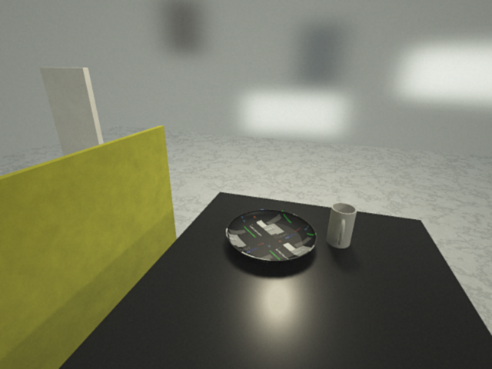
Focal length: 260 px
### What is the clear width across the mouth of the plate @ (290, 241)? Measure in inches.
10

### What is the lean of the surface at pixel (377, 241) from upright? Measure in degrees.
90

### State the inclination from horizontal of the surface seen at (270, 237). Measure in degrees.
0

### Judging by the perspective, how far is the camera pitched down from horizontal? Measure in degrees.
24

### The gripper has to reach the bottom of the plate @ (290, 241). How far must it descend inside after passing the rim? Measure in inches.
1

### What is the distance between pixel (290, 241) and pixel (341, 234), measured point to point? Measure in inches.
6

